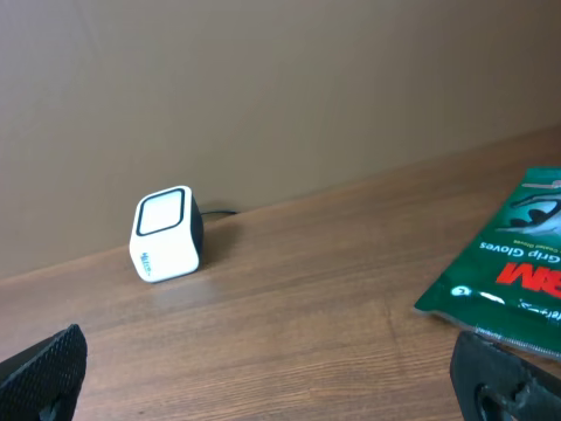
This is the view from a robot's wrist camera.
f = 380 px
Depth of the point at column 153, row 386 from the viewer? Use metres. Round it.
0.35
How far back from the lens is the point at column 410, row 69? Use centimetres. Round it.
55
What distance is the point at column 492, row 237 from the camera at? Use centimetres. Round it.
38
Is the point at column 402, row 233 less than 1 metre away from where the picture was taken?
Yes.
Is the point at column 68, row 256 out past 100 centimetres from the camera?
No.
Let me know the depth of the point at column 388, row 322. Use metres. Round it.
0.34
